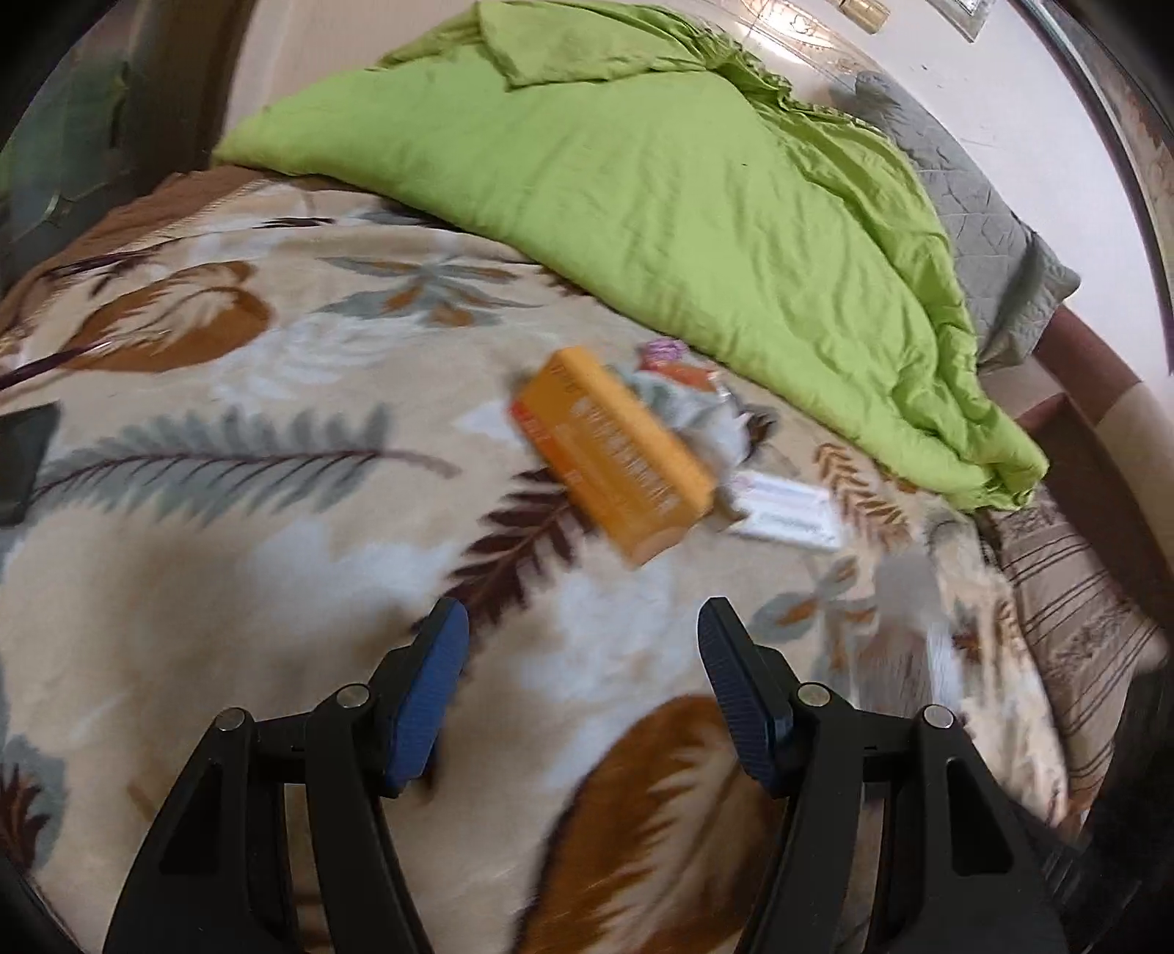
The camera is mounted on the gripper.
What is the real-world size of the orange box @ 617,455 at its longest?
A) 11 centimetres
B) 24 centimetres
A
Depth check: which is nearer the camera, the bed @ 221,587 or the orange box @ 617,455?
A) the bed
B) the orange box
A
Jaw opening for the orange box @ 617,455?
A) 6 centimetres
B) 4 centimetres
A
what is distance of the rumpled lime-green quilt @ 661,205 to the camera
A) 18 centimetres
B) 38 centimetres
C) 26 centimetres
B
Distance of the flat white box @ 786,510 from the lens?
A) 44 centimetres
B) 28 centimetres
B
